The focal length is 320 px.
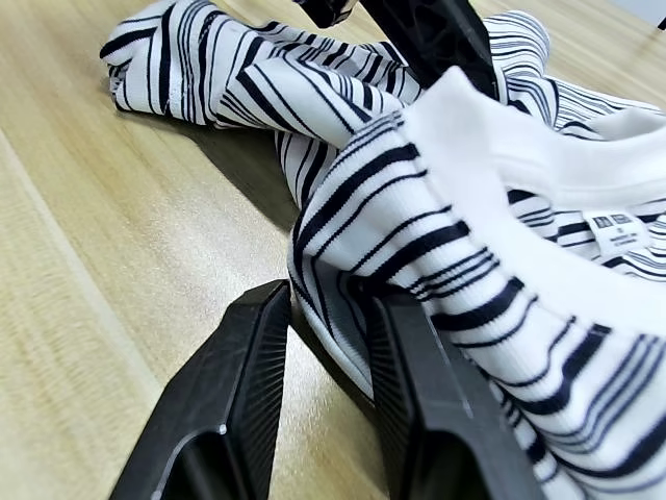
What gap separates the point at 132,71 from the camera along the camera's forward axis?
141mm

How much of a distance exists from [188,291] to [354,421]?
6.7cm

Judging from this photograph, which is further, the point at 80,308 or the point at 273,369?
the point at 80,308

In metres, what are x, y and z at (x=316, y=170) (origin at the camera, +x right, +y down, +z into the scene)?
(-0.006, -0.040, 0.127)

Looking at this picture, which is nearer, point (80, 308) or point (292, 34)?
point (80, 308)

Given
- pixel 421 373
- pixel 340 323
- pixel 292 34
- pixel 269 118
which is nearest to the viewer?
pixel 421 373

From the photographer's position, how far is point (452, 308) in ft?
0.240

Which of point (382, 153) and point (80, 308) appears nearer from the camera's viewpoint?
point (382, 153)

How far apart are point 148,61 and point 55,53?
6.7cm

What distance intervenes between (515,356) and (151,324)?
0.330ft

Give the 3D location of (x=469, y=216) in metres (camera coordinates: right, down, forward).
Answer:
(0.032, -0.012, 0.074)

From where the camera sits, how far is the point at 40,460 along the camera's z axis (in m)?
0.076

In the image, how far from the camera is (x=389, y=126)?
76 millimetres

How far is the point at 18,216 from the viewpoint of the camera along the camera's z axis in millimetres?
109

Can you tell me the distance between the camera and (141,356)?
0.093 m

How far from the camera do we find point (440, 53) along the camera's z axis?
0.427 feet

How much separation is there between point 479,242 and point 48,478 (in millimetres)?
117

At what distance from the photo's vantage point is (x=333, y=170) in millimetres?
80

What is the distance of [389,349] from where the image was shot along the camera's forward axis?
6.5 cm

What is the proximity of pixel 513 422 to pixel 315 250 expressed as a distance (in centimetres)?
6.4

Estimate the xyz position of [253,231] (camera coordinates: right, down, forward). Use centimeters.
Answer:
(-3.1, -1.5, 12.5)

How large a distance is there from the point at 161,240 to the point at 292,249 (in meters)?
0.054

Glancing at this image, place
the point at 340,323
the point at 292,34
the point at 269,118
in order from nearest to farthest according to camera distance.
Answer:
the point at 340,323, the point at 269,118, the point at 292,34
